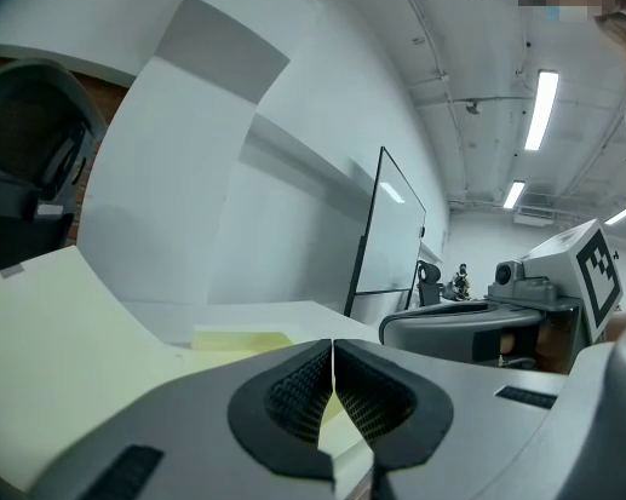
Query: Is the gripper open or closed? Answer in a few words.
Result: Closed, with the fingertips together.
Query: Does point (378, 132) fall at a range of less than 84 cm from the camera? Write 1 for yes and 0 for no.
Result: 0
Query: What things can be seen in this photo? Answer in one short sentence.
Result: There is a whiteboard, a black chair, pale yellow sheets, and a white block with a black-and-white marker.
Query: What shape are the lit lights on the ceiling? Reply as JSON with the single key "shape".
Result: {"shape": "long rectangle"}
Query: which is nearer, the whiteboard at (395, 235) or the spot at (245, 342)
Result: the spot at (245, 342)
